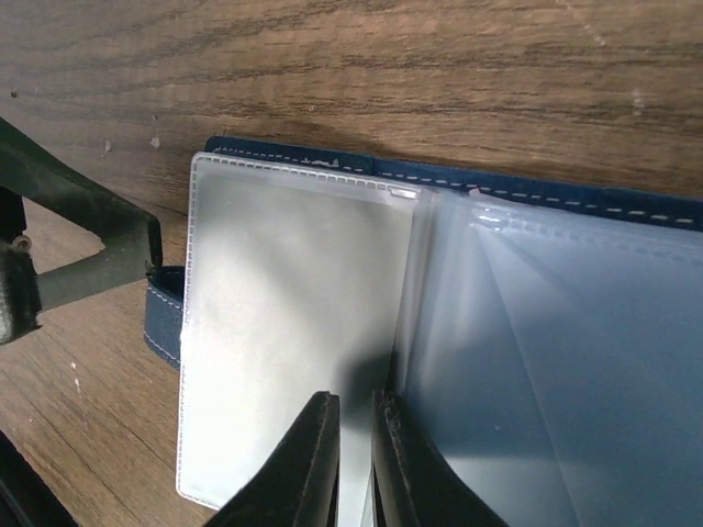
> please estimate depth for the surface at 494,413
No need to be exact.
8 centimeters.
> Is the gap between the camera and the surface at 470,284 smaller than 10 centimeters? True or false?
True.
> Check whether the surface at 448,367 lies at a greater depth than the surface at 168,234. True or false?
False.
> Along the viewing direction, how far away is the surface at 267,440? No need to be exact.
11 centimeters.
